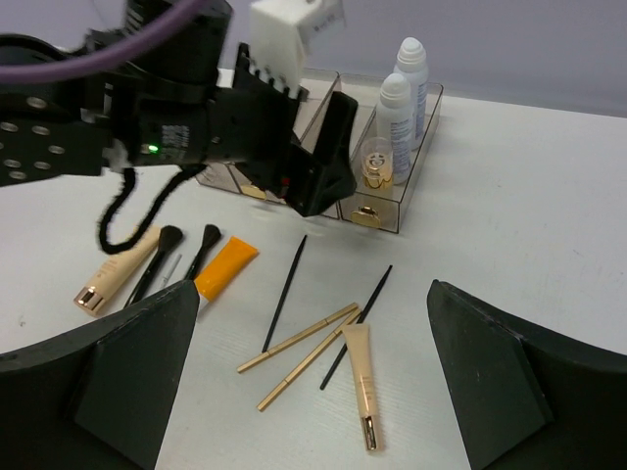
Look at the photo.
**Question:** If you packed items into a bag while scanning the picture left to right, would the orange tube at (x=238, y=254) go in after the small beige tube at (x=356, y=333)?
**Answer:** No

**Question:** Using top-left origin pixel coordinates, which of the orange tube at (x=238, y=254) or the small beige tube at (x=356, y=333) has the minimum vertical coordinate?
**Answer:** The orange tube

**Question:** To avoid crossing, the arm entering from the image's left edge should take which object, the small beige tube at (x=356, y=333) or the orange tube at (x=238, y=254)?
**Answer:** The orange tube

